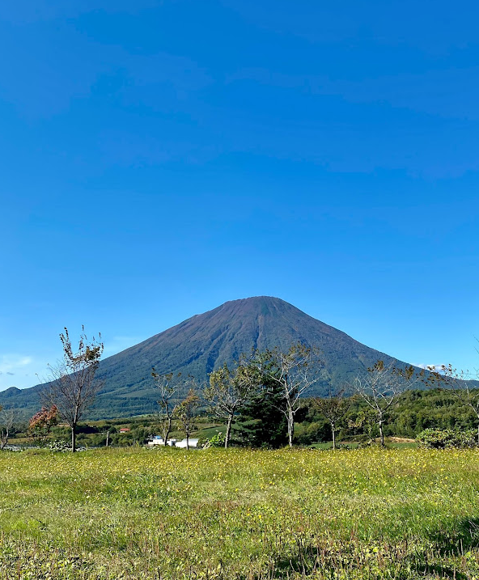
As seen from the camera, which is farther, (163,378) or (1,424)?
(1,424)

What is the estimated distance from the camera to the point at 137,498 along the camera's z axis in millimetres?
10030

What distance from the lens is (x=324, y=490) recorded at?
9.79 meters

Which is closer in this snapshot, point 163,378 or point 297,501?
point 297,501

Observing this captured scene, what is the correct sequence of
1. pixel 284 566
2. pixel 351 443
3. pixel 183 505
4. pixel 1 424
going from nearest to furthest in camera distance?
pixel 284 566
pixel 183 505
pixel 351 443
pixel 1 424

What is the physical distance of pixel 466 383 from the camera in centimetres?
2865

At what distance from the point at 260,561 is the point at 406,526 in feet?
8.50

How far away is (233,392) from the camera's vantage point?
34.5 metres

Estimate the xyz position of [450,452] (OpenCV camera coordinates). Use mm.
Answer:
(9308, 7221, 18274)

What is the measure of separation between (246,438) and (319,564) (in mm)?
38774

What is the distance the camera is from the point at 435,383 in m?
32.8

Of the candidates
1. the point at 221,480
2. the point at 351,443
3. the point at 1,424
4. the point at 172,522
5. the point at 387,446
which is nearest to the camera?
the point at 172,522

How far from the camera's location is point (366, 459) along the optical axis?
15.8 metres

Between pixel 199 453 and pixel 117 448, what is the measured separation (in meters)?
8.45

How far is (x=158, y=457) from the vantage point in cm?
2048

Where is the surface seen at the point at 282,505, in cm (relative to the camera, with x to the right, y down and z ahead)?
(87, 436, 837)

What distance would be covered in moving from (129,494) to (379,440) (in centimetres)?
4114

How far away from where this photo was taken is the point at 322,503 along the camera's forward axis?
847 centimetres

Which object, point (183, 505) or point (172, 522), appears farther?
point (183, 505)

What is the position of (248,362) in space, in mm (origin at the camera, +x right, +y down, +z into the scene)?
(915, 7187, 40340)

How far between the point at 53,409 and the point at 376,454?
35985 millimetres

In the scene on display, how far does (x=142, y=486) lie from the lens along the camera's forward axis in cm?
1135

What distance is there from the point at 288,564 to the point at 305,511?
2420 mm
